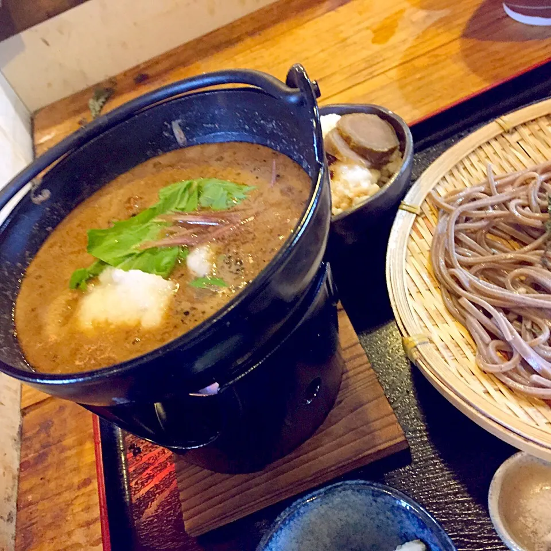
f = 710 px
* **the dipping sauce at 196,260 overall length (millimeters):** 155
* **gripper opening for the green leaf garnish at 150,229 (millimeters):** 45
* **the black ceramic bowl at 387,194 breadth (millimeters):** 78
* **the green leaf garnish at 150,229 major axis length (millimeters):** 101
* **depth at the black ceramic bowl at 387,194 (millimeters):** 415
